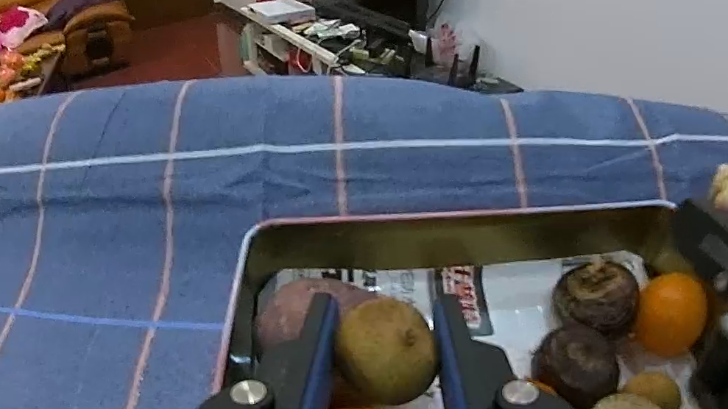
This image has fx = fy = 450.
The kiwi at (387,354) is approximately 2.3 cm in width.
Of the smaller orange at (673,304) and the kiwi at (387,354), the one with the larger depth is the smaller orange.
